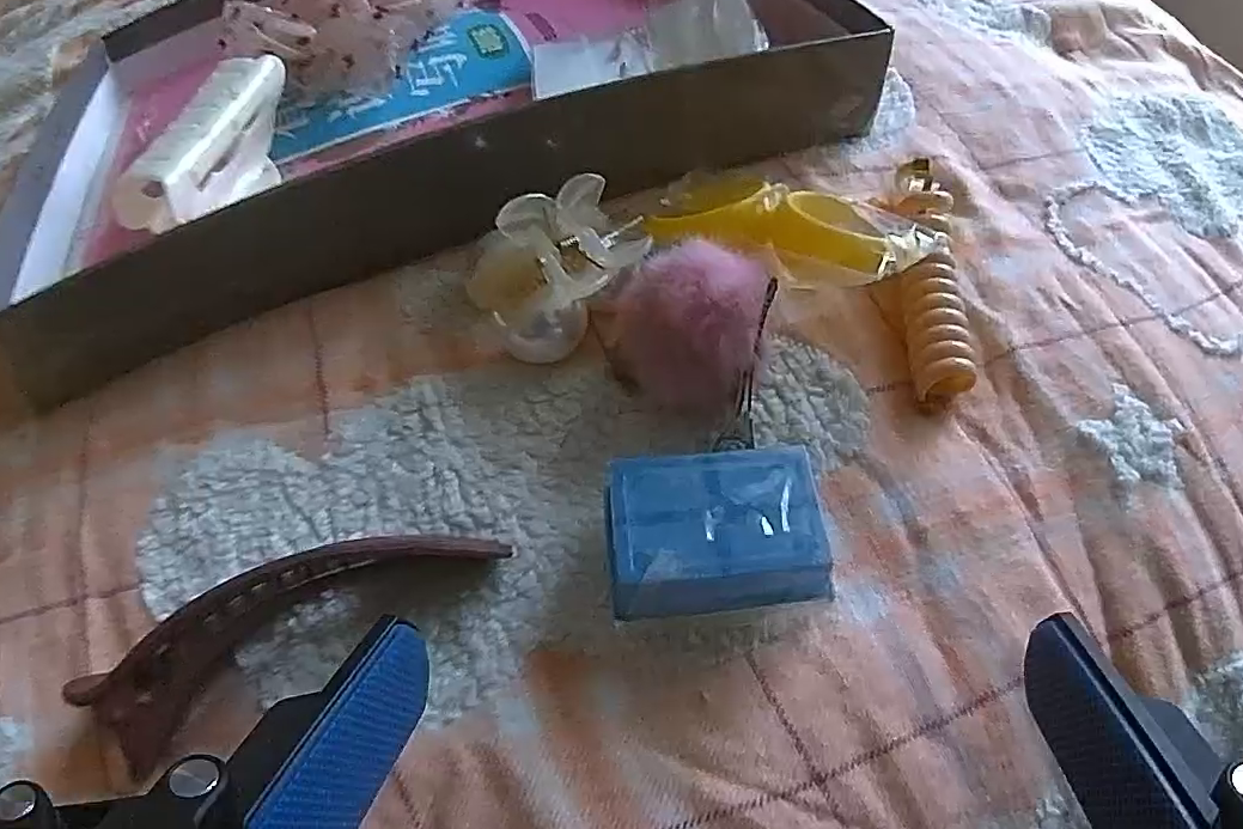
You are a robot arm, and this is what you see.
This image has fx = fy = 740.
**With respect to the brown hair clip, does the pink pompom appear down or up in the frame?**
Up

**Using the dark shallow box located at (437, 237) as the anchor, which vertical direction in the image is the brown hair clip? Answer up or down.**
Down

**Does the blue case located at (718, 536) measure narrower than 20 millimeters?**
No

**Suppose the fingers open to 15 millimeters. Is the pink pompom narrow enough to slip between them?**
No

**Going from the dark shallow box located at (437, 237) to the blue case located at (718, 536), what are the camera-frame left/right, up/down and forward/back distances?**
Right: 79 millimeters, down: 74 millimeters and back: 53 millimeters

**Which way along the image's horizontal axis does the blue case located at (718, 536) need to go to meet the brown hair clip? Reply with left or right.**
Left

